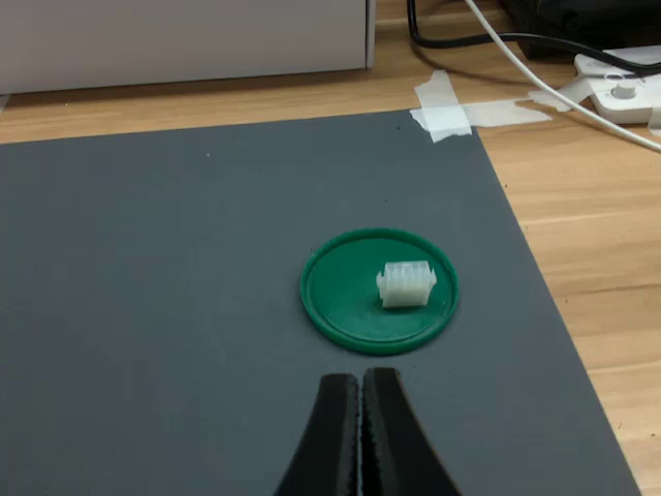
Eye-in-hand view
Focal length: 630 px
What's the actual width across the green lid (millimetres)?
around 85 millimeters
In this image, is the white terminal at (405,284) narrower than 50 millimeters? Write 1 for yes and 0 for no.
1
